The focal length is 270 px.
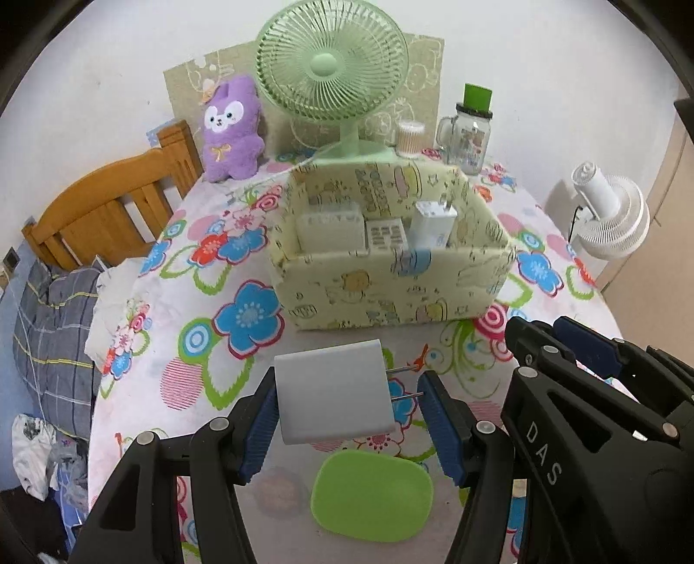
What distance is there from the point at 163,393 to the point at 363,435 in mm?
239

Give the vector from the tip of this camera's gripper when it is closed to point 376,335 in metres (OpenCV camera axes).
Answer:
(0.025, -0.004, 0.123)

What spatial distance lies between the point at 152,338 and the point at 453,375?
1.098 ft

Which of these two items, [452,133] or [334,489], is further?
[452,133]

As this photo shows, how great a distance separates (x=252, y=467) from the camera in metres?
0.066

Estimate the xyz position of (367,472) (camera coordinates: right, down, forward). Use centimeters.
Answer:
(1.3, 12.9, 17.5)

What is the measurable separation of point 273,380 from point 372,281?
4.45 inches

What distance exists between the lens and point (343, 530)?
147 mm

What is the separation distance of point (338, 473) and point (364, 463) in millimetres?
21

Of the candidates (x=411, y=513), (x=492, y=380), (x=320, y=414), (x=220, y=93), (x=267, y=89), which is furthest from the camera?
(x=220, y=93)

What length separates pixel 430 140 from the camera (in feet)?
1.716

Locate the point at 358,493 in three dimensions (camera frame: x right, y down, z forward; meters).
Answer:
(0.006, 0.144, 0.165)

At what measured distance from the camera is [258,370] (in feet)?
0.771

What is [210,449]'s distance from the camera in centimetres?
6.0

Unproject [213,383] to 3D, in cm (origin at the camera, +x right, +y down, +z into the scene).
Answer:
(-13.3, 7.8, 22.6)

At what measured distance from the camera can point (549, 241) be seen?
1.110 ft

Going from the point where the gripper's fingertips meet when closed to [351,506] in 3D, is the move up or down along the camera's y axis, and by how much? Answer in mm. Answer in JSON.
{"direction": "down", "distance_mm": 118}

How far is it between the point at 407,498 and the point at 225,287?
0.290 metres

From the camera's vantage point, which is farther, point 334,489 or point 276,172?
point 276,172

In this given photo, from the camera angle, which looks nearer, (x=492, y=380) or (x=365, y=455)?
(x=365, y=455)

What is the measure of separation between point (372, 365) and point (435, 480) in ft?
0.491

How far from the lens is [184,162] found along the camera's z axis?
1.514ft

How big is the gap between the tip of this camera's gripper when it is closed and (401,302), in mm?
105

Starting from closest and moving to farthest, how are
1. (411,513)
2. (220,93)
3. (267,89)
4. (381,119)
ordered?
1. (411,513)
2. (267,89)
3. (220,93)
4. (381,119)

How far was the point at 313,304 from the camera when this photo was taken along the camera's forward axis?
21.8 centimetres

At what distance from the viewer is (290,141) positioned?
1.672 ft

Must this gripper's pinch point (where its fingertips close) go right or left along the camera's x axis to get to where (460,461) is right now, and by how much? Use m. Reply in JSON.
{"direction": "right", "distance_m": 0.032}
